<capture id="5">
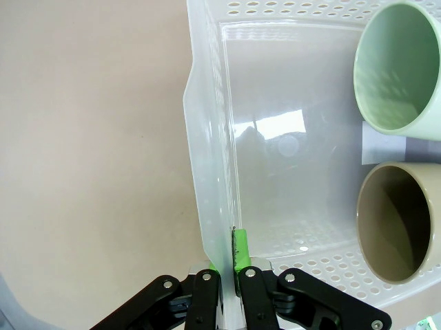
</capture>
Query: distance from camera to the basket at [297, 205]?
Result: It's roughly 21.2 centimeters from the lens.
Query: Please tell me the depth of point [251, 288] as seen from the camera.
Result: It's about 8.9 centimeters away.
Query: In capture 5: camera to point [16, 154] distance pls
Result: Looks like 23.5 centimeters.
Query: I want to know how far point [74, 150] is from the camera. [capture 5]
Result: Its depth is about 22.2 centimeters.
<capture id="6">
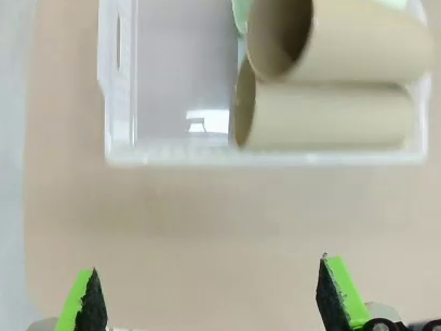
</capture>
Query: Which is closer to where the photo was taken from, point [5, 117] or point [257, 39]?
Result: Point [257, 39] is closer to the camera.
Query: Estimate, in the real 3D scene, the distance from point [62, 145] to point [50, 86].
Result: Close to 6.2 centimeters.
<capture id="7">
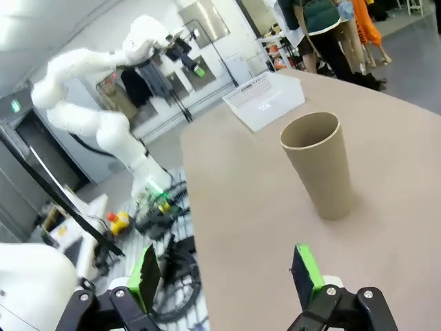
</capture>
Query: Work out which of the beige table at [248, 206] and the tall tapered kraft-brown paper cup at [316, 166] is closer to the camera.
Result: The tall tapered kraft-brown paper cup is nearer.
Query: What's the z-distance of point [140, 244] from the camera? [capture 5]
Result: About 24.1 centimeters.
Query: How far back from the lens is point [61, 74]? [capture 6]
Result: I'd estimate 36.4 centimeters.
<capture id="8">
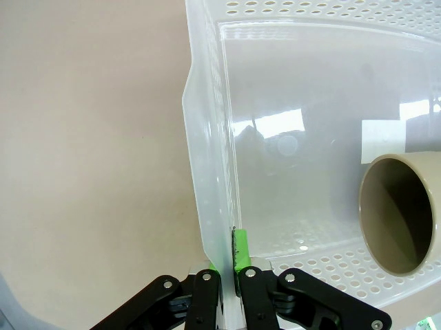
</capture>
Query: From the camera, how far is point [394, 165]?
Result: Roughly 17.0 centimeters from the viewpoint.
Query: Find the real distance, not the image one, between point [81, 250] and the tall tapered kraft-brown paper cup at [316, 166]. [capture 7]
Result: About 99.4 centimeters, straight-line.
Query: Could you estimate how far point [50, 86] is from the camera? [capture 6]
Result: Estimated at 36.4 centimeters.
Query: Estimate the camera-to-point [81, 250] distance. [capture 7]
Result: It's about 91.2 centimeters away.
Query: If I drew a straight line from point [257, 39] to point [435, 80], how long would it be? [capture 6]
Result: It's about 24.3 centimeters.
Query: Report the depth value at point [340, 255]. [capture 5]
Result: Estimated at 21.0 centimeters.
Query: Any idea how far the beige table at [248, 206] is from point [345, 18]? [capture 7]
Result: Close to 209.0 centimeters.
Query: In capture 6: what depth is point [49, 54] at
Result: About 36.1 centimeters.
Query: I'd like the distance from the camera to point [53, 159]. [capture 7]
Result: About 434.9 centimeters.
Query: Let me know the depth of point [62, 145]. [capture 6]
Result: I'd say 37.1 centimeters.
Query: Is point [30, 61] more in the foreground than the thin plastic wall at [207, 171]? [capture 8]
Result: nope
